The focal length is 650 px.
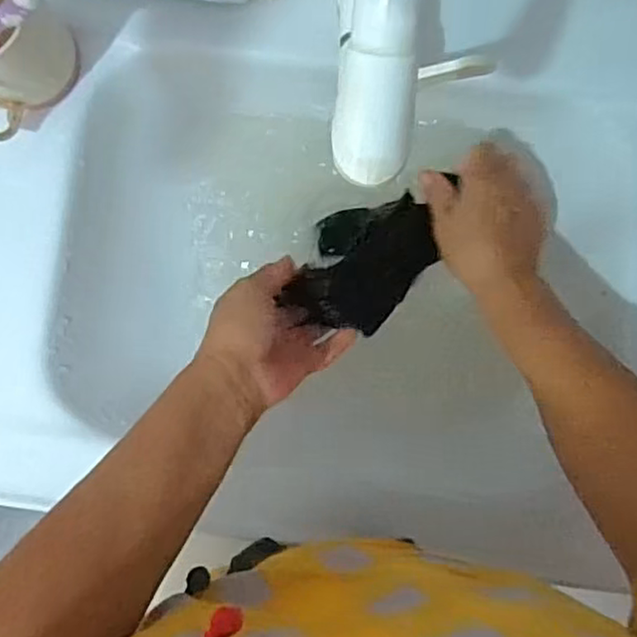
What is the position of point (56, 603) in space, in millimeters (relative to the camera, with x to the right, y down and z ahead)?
(-119, 128, 298)

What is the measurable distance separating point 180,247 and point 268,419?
0.571 feet

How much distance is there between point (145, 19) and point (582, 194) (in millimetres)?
366

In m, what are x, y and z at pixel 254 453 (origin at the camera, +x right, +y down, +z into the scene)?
(-0.048, 0.101, 0.498)

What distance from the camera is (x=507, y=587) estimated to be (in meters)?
0.321

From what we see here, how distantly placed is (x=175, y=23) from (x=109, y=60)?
0.195ft

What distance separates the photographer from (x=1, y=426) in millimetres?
525

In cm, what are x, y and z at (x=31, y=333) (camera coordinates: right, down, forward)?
(-23.5, 1.2, 53.1)

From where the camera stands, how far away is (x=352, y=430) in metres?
0.508

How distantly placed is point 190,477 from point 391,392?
20.0cm

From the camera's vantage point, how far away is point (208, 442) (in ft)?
1.215

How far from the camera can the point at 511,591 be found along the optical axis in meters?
0.312

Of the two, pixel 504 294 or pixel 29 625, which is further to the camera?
pixel 504 294

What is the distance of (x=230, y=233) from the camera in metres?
0.578

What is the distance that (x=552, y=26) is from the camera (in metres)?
0.482

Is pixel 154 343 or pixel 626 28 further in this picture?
pixel 154 343

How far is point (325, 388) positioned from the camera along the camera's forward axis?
1.689 ft

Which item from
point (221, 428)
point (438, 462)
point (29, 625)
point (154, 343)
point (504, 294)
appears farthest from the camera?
point (154, 343)

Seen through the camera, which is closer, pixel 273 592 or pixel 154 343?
pixel 273 592

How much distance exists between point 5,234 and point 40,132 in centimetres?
8.4

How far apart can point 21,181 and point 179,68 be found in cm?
15.5

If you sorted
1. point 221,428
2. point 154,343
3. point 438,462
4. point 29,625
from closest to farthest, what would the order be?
point 29,625 → point 221,428 → point 438,462 → point 154,343

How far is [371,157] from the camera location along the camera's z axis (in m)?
0.226
